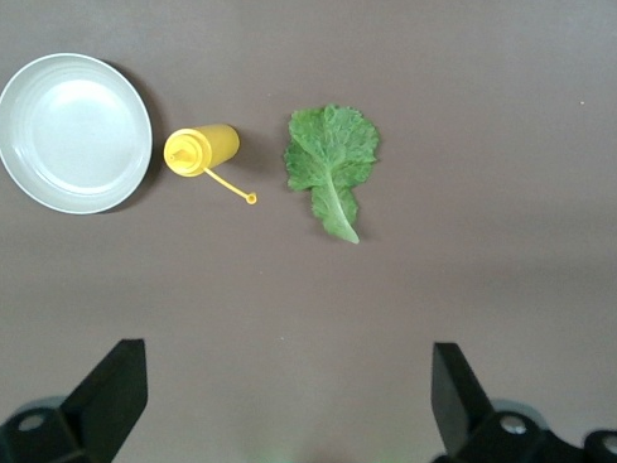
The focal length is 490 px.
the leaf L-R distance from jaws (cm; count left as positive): -1.9
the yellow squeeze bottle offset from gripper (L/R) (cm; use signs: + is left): 11.3
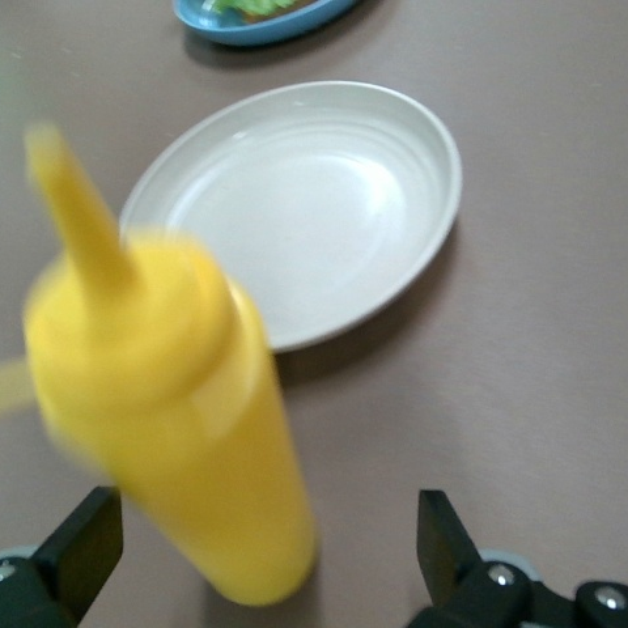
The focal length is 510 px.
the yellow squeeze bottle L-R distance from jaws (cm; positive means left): 1.8
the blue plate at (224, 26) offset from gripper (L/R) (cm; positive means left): 5.8
